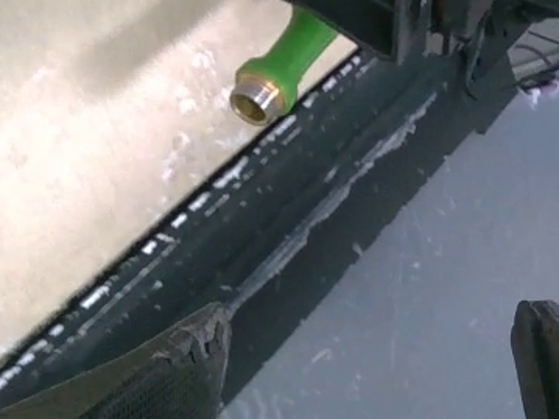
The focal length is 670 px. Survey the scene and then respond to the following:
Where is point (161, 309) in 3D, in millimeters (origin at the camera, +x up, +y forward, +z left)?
(-52, 373, 60)

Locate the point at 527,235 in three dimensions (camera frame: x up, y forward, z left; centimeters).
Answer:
(-2.4, 57.9, -22.4)

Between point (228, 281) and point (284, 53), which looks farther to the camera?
point (228, 281)

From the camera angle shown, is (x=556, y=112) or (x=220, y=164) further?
(x=556, y=112)

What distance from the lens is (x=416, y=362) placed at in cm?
50.9

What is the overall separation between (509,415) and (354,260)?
0.29 metres

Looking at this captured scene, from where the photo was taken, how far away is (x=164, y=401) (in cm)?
11.0

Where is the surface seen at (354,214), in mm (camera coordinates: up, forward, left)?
(-3, 442, -50)

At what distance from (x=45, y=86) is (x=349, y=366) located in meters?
0.26

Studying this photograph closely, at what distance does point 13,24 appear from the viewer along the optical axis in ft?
1.02

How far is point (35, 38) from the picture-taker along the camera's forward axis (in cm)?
31.6

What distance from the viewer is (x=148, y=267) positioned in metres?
0.37

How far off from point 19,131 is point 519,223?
1.347ft

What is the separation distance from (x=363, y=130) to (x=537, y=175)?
222 mm

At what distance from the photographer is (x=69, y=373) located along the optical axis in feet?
1.14

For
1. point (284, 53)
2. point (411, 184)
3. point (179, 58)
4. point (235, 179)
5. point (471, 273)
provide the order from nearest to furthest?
point (284, 53)
point (179, 58)
point (235, 179)
point (411, 184)
point (471, 273)

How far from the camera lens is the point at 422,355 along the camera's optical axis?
0.51m

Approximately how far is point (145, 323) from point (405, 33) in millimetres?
209

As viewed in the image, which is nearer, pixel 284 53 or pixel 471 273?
pixel 284 53

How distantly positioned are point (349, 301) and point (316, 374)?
5.2cm

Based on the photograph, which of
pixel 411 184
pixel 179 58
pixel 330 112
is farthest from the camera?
pixel 411 184

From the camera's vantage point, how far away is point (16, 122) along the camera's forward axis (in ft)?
1.04

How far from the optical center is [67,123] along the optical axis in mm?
331
